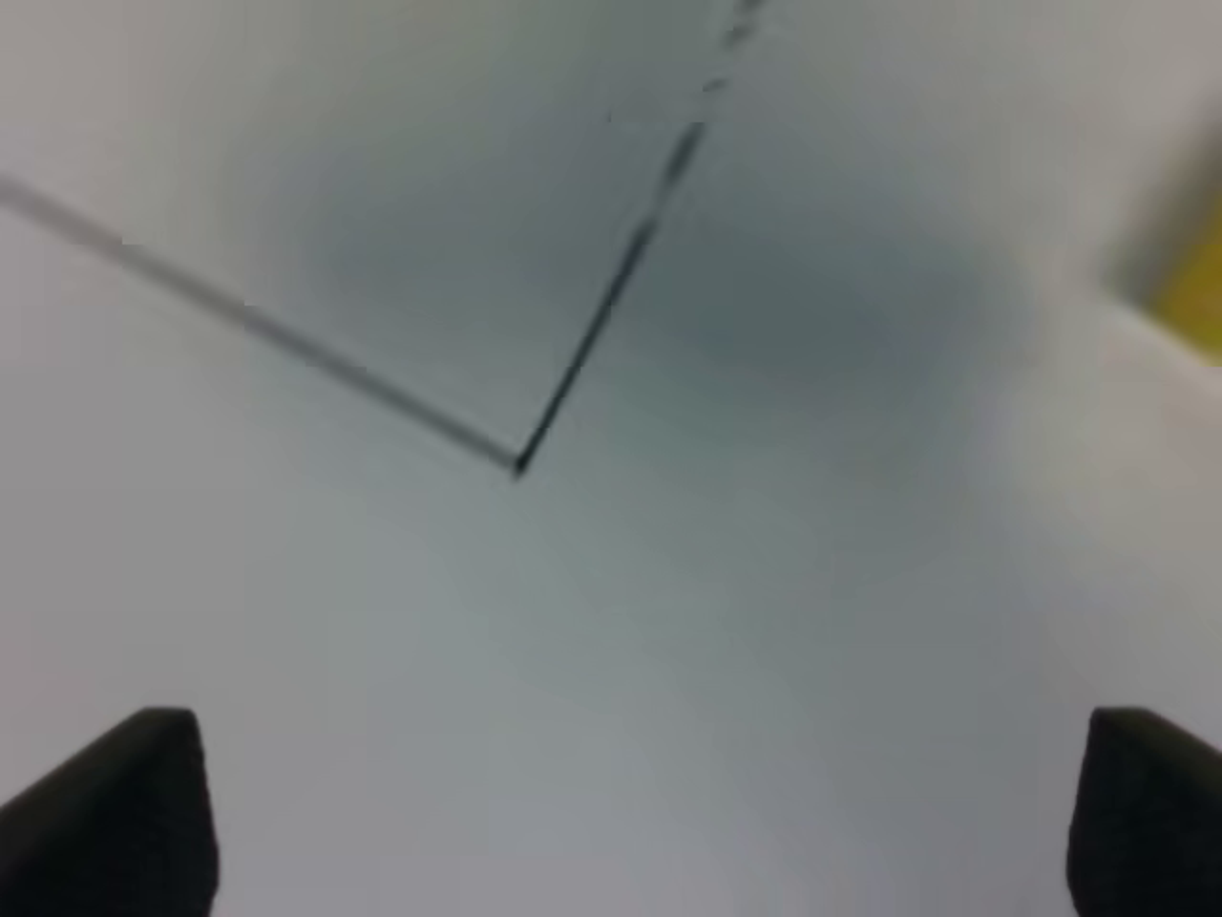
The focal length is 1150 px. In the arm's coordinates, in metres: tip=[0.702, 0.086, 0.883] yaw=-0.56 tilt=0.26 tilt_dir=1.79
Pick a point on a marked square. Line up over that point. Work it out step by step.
Marked square: at (520, 467)
Going straight down, the gripper lands at: (734, 504)
Gap right in the picture ≈ -0.043 m
Gap up in the picture ≈ 0.006 m
Picture right, in the arm's axes = (cos(yaw), sin(yaw)) = (cos(-0.56), sin(-0.56)) = (0.847, -0.531)
Picture up, in the arm's axes = (-sin(yaw), cos(yaw)) = (0.531, 0.847)
Move = gap right × picture right + gap up × picture up = -0.043 × (0.847, -0.531) + 0.006 × (0.531, 0.847) = (-0.033, 0.028) m
Goal = tip + move = (0.702, 0.086) + (-0.033, 0.028) = (0.669, 0.114) m
Length of the move = √((-0.033)² + 0.028²) = 0.043 m
Lined up to begin with (within 0.02 m)? 0.043 ≥ 0.02, so no
